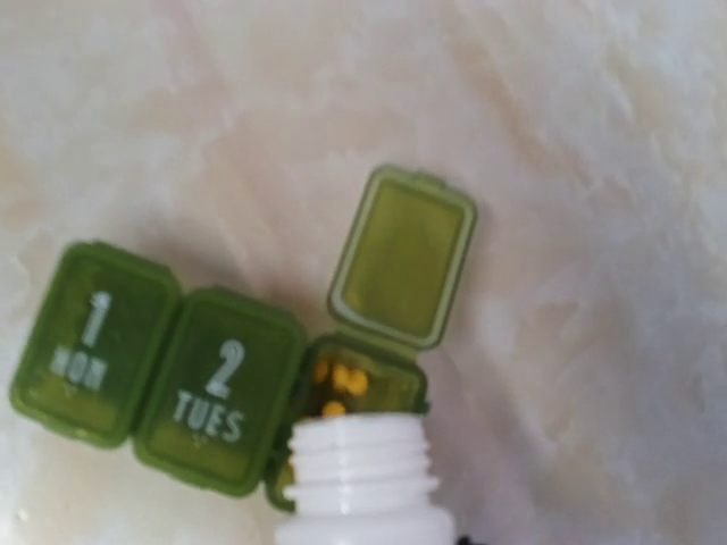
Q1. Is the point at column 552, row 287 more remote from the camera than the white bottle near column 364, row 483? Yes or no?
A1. Yes

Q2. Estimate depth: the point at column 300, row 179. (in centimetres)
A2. I'd estimate 16 cm.

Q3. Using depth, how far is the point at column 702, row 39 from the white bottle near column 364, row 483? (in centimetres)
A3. Looks like 21 cm.

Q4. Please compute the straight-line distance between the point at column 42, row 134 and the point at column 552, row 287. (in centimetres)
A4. About 15 cm.

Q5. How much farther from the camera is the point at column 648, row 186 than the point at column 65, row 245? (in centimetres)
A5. Roughly 4 cm farther from the camera.

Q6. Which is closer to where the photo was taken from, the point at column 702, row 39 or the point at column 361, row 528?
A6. That would be the point at column 361, row 528.

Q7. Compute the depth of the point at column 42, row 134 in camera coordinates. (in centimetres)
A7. Its depth is about 14 cm.

